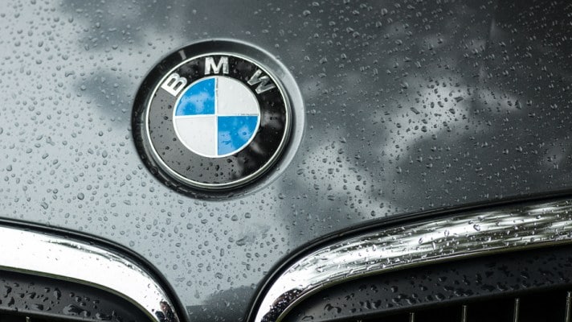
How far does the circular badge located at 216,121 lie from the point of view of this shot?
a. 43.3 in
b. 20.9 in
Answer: b
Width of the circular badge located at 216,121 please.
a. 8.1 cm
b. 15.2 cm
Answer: a
